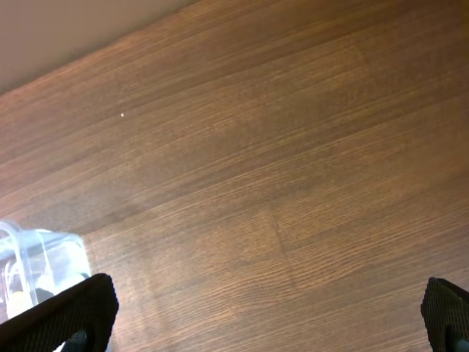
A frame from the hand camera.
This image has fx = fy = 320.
**Question:** Does the end effector need a leftward or rightward shift to align with the container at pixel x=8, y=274?
**Answer:** left

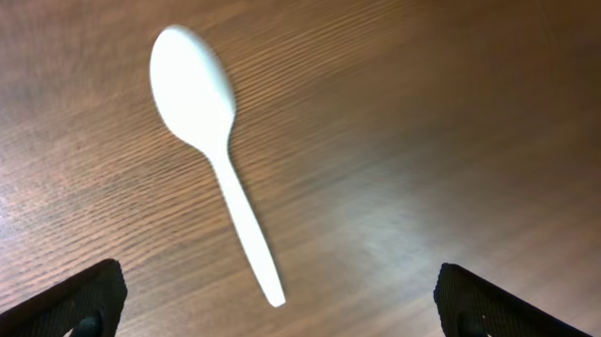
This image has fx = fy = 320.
**Question:** Does the end effector need a leftward or rightward shift to align with the white spoon?
**Answer:** left

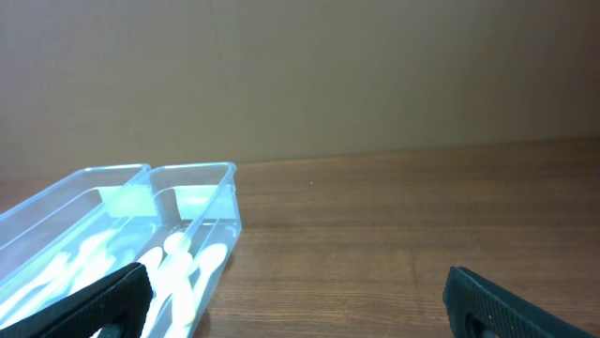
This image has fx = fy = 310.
**Question:** Does the end effector need a leftward or rightward shift to align with the container at pixel x=163, y=223?
**Answer:** left

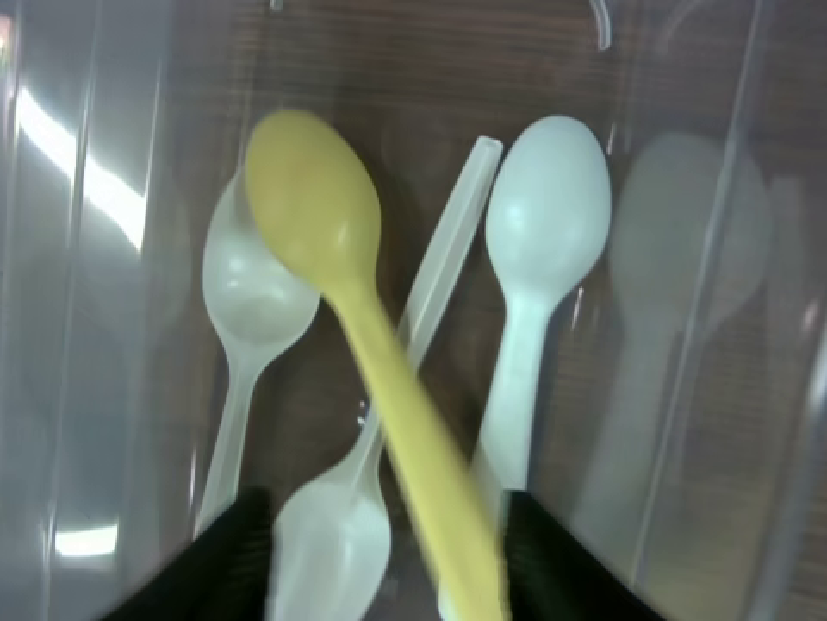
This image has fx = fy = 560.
**Question:** Does the end effector need a leftward or rightward shift to align with the container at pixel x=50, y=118?
**Answer:** left

